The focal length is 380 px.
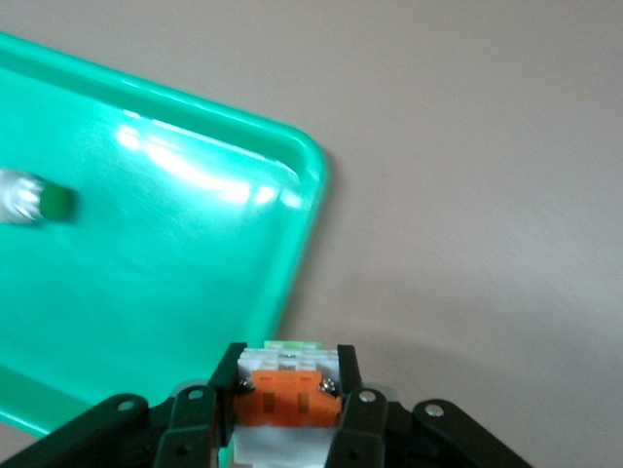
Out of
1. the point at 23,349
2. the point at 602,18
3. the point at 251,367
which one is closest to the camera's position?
the point at 251,367

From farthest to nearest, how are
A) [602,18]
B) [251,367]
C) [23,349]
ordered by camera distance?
[23,349]
[602,18]
[251,367]

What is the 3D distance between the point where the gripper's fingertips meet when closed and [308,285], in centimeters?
9.6

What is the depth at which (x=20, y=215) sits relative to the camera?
0.837 ft

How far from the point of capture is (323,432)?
125 mm

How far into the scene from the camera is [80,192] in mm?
272

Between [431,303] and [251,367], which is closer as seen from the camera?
[251,367]

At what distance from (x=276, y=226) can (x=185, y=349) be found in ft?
0.355

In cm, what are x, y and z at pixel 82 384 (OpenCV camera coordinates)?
(-17.0, 10.7, 27.4)

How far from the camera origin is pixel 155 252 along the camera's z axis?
0.870 ft

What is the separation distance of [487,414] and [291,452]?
17.5cm

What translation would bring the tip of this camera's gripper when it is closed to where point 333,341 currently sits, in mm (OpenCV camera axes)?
(23, 7, 90)

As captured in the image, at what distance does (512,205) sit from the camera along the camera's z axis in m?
0.241

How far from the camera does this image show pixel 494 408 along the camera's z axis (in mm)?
245

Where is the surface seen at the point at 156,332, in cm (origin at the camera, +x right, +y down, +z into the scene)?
(-11.2, 6.7, 26.6)

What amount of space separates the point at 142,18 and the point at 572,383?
381 millimetres

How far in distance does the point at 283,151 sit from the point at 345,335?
0.128m

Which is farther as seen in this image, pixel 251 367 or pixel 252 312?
pixel 252 312

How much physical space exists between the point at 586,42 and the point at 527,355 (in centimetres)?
20.1

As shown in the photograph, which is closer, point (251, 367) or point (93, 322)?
point (251, 367)

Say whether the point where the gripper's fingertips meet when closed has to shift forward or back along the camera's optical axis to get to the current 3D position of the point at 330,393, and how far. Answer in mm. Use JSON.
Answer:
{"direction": "back", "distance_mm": 38}

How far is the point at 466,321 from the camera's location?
24.5 cm

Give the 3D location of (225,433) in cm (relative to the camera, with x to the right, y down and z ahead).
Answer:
(-3.0, 6.5, 12.4)

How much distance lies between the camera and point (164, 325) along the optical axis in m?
0.265

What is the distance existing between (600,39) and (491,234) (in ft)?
0.452

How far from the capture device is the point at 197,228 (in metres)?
0.261

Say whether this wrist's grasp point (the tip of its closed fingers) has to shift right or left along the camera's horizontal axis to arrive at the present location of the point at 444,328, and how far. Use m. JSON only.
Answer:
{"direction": "right", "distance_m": 0.096}
